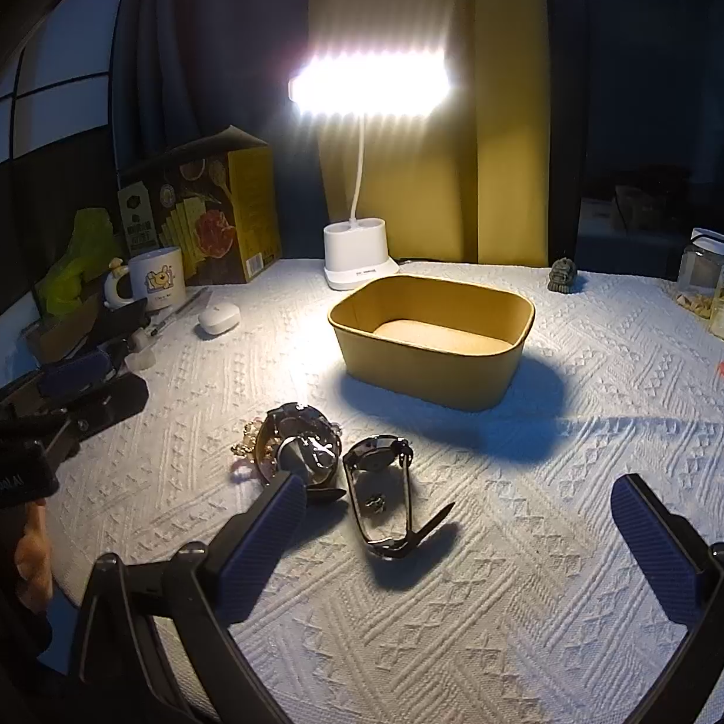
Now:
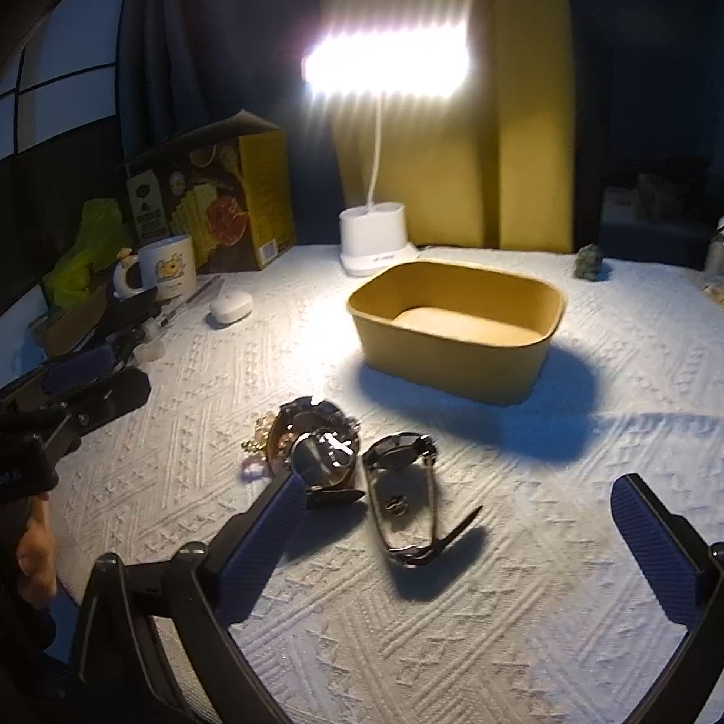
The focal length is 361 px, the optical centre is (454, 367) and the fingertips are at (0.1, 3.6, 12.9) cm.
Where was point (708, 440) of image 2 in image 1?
[675, 441]
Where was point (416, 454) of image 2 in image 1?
[394, 455]
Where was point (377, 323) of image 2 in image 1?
[358, 334]
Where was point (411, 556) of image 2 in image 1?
[389, 548]
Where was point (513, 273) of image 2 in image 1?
[489, 286]
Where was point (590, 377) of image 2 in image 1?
[560, 384]
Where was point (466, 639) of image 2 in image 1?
[440, 626]
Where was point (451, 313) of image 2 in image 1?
[428, 325]
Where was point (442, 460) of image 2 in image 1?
[418, 462]
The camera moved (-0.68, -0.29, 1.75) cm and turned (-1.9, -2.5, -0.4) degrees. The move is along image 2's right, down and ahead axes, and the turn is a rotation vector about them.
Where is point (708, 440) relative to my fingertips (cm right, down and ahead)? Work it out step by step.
Match in image 1: (675, 441)
Lens distortion: too large to triangulate
Depth by eye ≈ 21.7 cm
Right of the camera ≈ 18.9 cm
Down from the camera ≈ 5.4 cm
Offset = (right, down, depth) - fingertips = (18.9, 5.4, 21.7) - (0.1, 3.6, 12.9) = (18.8, 1.8, 8.8) cm
Between the fingers? no
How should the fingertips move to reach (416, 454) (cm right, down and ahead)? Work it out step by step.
Match in image 1: (394, 455)
Lens distortion: small
With the camera's turn undone = (394, 455) rotated by (1.9, 2.5, 0.4) degrees = (410, 442)
Parallax in y = 442 - 454 = -12 px
Pixels from centre = 442 - 367 = 75 px
Depth = (focal length · move down - pixels from centre · move ahead) / parallax = (361 · (-0.29) - 75 · 1.75) / (-12) = (-104.69 - 131.25) / (-12) = -235.94 / (-12) = 19.7 cm
Right of the camera = (x - centre x) · depth / focal length = (416 - 454) · 19.7 / 361 = -2.1 cm
Down from the camera = (y - centre y) · depth / focal length = (454 - 367) · 19.7 / 361 = 4.7 cm
Offset = (right, down, depth) - fingertips = (-2.1, 4.7, 19.7) - (0.1, 3.6, 12.9) = (-2.2, 1.1, 6.8) cm
Between the fingers? no
